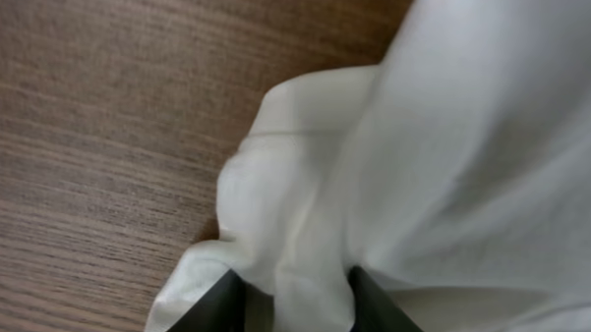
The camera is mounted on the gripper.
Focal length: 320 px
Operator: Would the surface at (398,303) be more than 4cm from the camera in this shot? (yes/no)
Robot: Yes
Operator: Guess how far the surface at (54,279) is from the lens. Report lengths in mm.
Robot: Depth: 104mm.
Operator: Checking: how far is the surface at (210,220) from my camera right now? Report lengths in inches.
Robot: The surface at (210,220) sits about 3.8in away.
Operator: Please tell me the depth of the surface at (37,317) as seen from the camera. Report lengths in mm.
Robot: Looks like 109mm.
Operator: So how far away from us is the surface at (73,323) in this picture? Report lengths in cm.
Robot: Around 10.9cm.
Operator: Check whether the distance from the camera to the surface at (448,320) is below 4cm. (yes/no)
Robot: No
